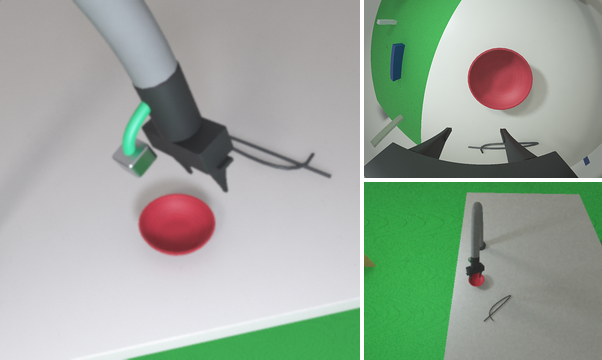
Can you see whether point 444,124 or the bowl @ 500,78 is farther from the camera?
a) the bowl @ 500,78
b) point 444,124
b) point 444,124

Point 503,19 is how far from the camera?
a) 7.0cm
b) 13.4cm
b) 13.4cm

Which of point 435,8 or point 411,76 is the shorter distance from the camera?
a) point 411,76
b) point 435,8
b) point 435,8

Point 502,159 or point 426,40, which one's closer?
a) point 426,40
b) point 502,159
b) point 502,159

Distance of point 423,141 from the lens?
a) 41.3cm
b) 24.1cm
a) 41.3cm

